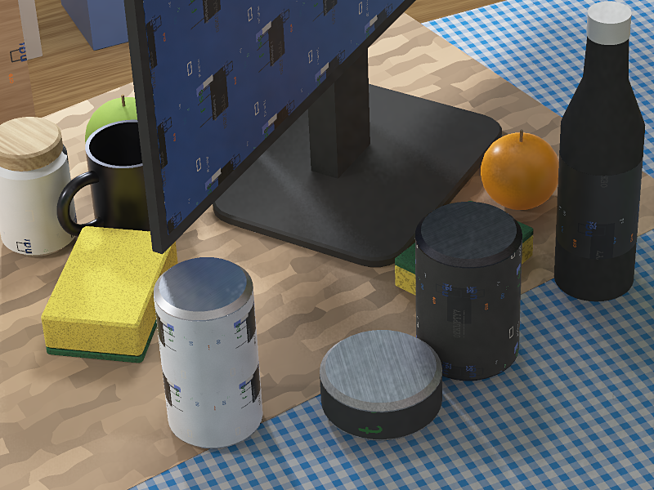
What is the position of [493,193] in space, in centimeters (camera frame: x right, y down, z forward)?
(13.0, -4.1, 152.8)

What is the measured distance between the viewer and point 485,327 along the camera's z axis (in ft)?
4.444

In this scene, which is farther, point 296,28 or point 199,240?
point 199,240

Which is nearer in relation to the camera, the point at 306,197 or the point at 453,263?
the point at 453,263

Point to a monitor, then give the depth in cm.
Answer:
(255, 90), 138.5 cm

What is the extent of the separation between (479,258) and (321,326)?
0.556 ft

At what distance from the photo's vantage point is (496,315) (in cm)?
135.2

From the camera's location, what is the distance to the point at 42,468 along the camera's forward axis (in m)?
1.333

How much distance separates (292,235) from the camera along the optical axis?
59.74 inches

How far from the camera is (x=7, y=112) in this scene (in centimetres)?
269.0

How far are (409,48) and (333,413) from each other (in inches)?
19.81

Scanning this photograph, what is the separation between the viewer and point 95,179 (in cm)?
149.0

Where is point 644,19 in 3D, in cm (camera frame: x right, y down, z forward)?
(28.8, -20.5, 177.3)

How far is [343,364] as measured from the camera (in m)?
1.354

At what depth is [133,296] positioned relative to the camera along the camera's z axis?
1.421 meters

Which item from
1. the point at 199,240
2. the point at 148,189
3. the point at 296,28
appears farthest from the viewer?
the point at 199,240

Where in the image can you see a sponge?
[106, 296]

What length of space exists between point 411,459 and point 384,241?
0.763ft

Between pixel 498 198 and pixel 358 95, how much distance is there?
14.2 cm
